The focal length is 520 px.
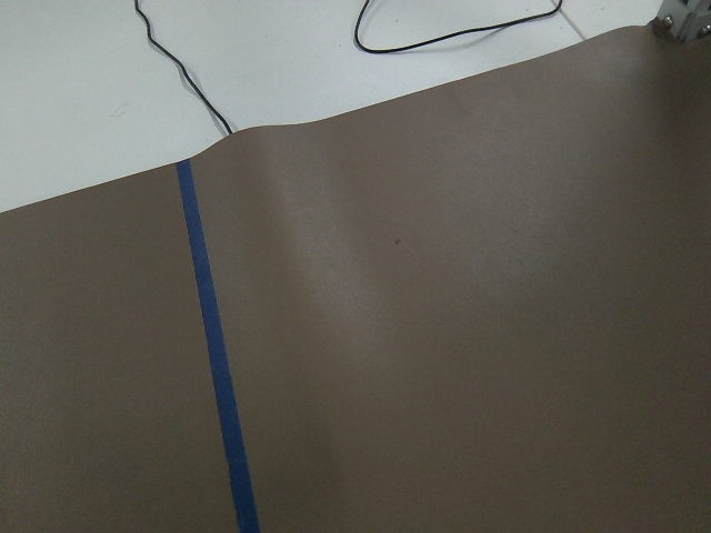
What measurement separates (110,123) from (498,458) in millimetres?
489

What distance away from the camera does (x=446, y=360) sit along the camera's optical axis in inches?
10.95

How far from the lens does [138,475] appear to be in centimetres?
26.3

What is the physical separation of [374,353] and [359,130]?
166 millimetres

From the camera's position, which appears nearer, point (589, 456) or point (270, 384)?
point (589, 456)

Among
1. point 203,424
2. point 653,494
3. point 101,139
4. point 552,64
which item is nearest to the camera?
point 653,494

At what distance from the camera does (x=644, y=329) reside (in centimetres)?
27.7

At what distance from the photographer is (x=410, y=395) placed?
0.887ft

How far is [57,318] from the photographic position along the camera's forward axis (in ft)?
1.02

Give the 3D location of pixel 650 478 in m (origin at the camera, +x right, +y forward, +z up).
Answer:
(0.138, 0.242, -0.098)

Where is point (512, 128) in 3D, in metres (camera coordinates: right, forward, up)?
(0.107, 0.352, 0.096)

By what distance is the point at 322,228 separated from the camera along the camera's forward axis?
1.070 ft

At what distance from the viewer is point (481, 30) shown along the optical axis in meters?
0.55

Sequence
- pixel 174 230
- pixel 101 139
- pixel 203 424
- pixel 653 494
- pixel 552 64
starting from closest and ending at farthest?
pixel 653 494, pixel 203 424, pixel 174 230, pixel 552 64, pixel 101 139

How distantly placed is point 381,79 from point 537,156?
0.24 meters

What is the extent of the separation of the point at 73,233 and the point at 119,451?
0.15 m

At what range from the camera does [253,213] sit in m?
0.34

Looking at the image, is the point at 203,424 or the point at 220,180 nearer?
the point at 203,424

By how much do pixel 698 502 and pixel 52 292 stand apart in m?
0.37

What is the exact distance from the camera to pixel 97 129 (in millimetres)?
528

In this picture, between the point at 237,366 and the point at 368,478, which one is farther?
the point at 237,366

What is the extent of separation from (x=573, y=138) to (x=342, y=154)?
155 millimetres

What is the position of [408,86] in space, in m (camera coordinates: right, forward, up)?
(0.053, 0.521, 0.185)
